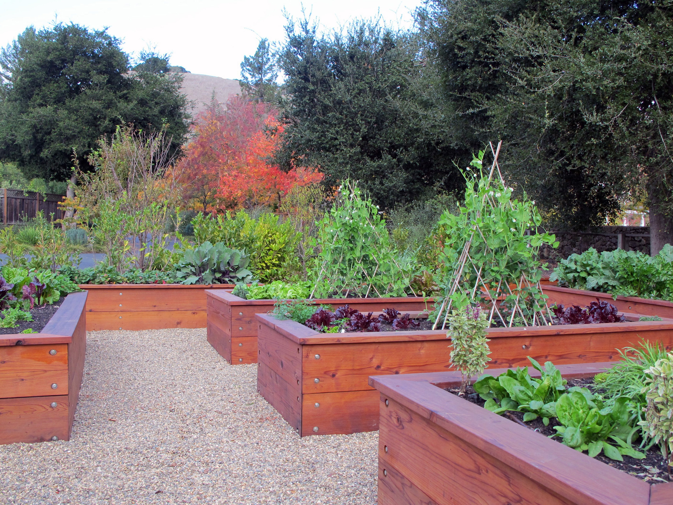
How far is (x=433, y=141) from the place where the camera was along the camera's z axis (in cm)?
1325

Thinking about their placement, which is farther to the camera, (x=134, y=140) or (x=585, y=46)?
(x=134, y=140)

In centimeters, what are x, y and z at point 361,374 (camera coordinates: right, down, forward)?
(15, 74, 295)

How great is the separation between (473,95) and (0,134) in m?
20.0

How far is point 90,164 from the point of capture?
20281mm

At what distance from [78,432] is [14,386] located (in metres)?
0.48

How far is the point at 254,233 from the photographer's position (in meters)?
7.27

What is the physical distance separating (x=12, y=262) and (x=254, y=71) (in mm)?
45073

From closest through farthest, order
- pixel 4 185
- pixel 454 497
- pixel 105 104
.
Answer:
pixel 454 497, pixel 105 104, pixel 4 185

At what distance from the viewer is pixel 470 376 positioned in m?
2.07

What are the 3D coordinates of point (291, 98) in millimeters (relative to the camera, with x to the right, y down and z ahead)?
(-1347, -4571, 14516)

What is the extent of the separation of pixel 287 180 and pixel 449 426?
18.6m

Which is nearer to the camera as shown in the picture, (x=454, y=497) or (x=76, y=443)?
(x=454, y=497)

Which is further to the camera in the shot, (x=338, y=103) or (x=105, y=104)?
(x=105, y=104)

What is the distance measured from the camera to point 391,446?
6.39 feet

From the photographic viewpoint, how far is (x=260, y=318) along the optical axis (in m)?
3.74

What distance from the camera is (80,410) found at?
3348 millimetres

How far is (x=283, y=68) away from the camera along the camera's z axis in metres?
14.4

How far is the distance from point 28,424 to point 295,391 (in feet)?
4.93

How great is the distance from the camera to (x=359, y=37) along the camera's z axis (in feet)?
45.3

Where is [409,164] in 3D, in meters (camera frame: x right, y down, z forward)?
(2.18, -2.62, 14.49)

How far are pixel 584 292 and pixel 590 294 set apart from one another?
0.30 ft

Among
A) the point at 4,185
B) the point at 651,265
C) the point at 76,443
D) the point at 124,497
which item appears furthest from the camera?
the point at 4,185
